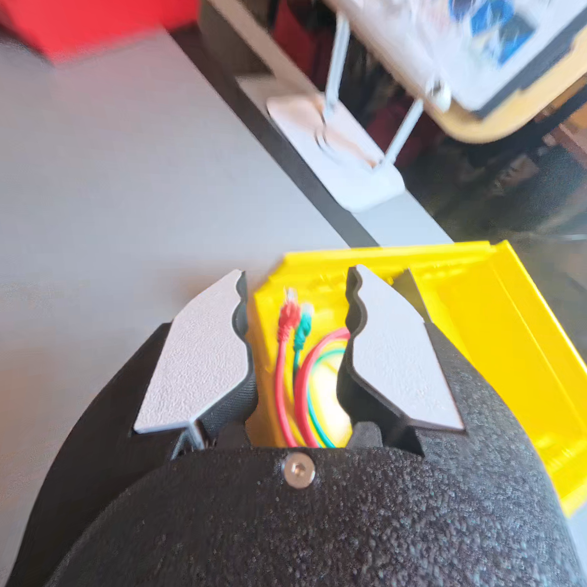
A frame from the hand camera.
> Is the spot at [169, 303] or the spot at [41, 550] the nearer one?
Should be the spot at [41, 550].
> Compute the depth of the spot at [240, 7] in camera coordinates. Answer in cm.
Depth: 49.8 cm.
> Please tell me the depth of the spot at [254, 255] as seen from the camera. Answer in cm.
29.8 cm.
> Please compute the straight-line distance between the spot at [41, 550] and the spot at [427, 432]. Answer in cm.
Straight line: 7.5 cm.
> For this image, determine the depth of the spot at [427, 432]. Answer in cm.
Approximately 6.0 cm.
